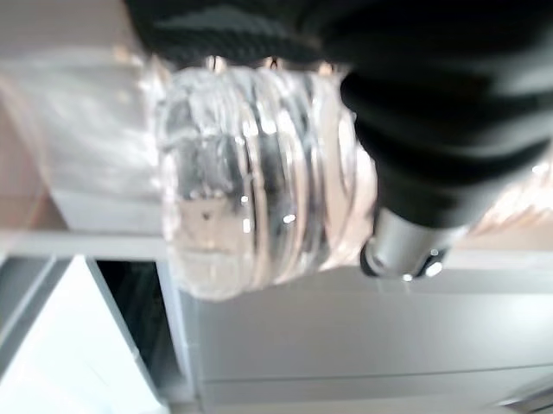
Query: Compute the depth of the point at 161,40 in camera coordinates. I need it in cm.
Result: 8.8 cm
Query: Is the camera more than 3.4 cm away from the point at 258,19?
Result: yes
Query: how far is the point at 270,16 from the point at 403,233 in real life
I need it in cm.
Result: 7.3 cm
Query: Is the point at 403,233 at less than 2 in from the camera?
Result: no
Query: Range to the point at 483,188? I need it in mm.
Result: 64 mm
